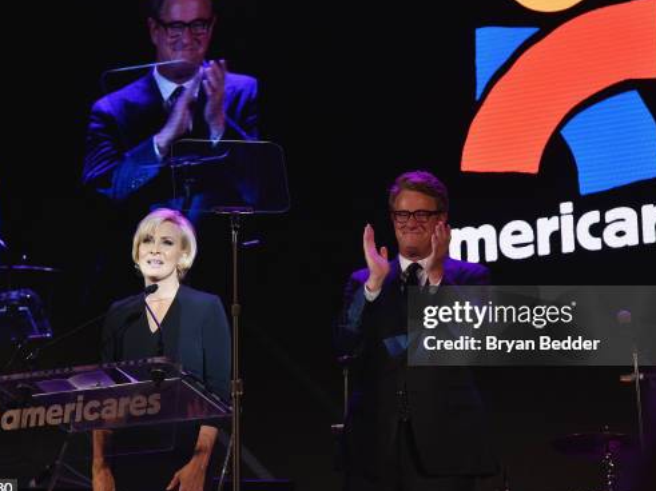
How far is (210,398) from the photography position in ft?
21.8

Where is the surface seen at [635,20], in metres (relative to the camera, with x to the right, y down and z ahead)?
(1.63, -1.19, 10.87)

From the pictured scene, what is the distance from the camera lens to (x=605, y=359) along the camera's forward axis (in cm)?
1030

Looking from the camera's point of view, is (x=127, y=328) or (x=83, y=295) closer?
(x=127, y=328)

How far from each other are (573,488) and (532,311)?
90cm

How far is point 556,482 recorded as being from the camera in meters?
10.2

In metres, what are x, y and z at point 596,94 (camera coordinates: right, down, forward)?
(1.43, -0.81, 10.97)

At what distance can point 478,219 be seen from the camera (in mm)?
10755

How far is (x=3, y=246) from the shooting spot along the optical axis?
11169mm

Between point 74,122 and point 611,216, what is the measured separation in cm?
308

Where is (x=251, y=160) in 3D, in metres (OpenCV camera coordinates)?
(-0.36, -0.40, 9.80)

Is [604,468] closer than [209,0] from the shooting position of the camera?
Yes

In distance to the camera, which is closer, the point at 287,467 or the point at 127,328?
the point at 127,328

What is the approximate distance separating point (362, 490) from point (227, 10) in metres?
5.30

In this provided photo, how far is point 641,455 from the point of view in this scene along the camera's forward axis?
1.70 m

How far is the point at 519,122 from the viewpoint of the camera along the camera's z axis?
11.0 m

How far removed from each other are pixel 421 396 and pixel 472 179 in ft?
13.4

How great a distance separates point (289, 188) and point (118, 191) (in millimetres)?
931

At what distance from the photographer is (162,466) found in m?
7.43

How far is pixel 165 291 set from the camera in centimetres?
967

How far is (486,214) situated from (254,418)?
1629 mm
